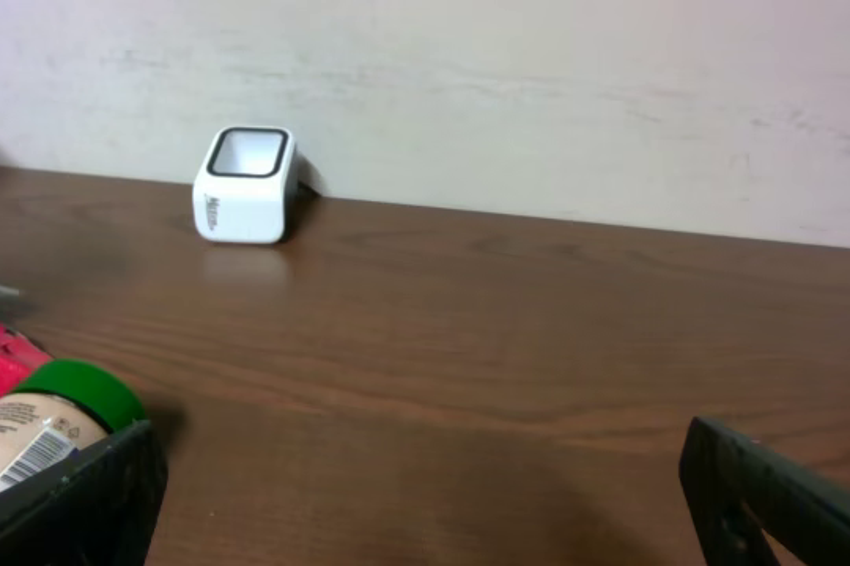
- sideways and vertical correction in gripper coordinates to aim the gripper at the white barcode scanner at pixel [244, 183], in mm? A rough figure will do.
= left 166, then down 45
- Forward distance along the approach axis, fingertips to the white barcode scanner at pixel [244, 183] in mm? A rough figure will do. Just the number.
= 405
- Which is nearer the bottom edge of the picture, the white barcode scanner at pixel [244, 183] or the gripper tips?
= the gripper tips
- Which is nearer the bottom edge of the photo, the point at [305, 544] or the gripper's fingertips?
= the point at [305, 544]
